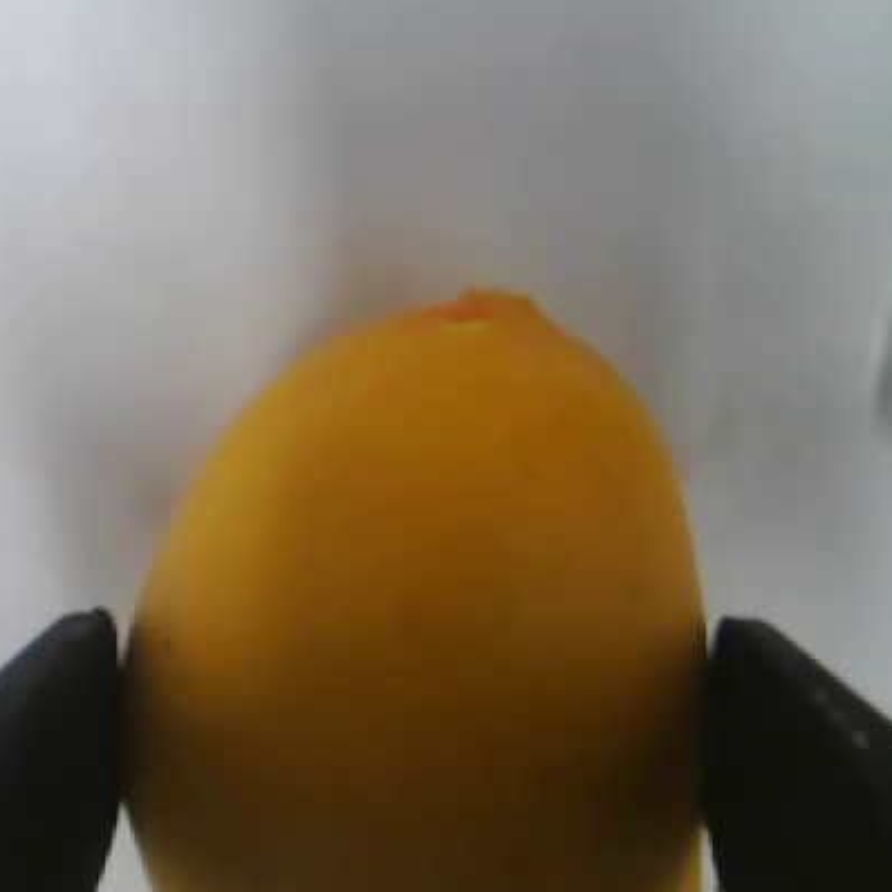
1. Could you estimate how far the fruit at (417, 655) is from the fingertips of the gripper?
approx. 0.9 in
